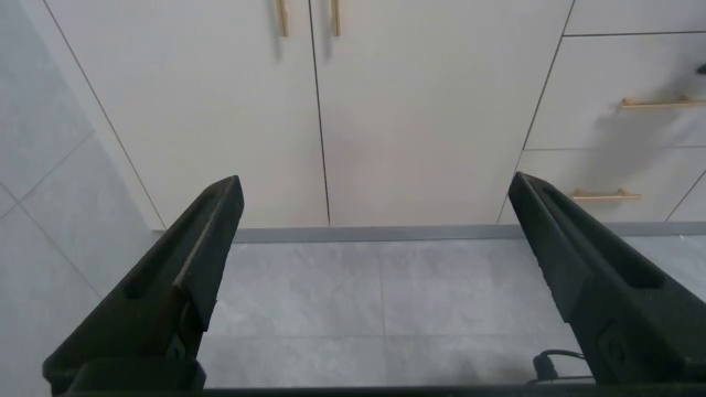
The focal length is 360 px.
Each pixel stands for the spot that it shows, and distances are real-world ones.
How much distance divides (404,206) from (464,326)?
312mm

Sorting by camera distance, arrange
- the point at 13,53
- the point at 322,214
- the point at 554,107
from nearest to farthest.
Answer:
the point at 13,53 < the point at 554,107 < the point at 322,214

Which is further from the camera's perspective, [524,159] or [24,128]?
[524,159]

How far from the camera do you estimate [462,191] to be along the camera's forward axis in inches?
33.28

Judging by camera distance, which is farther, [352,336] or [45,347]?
[352,336]

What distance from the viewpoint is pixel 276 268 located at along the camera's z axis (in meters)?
0.937

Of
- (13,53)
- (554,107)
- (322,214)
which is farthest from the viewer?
(322,214)

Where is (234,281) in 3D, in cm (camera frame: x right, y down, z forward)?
(-30.3, 20.8, 91.2)

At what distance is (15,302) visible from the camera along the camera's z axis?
522 mm

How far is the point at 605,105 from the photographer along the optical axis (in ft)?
2.316

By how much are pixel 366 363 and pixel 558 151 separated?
0.622 m

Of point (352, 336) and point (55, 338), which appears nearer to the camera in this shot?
point (55, 338)

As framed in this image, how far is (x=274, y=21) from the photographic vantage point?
0.582 m

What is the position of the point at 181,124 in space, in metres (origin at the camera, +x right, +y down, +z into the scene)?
(-0.337, -0.151, 0.699)

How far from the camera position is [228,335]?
0.809 metres

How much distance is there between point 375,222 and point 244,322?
0.396 metres

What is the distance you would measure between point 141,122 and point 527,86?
74.8 centimetres

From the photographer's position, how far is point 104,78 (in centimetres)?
63.0

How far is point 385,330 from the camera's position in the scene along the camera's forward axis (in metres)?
0.818

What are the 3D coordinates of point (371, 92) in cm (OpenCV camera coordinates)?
(3.4, -20.4, 67.2)

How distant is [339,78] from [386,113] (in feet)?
0.378

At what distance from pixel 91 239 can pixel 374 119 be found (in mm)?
596

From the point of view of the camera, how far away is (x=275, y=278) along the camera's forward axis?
36.18 inches
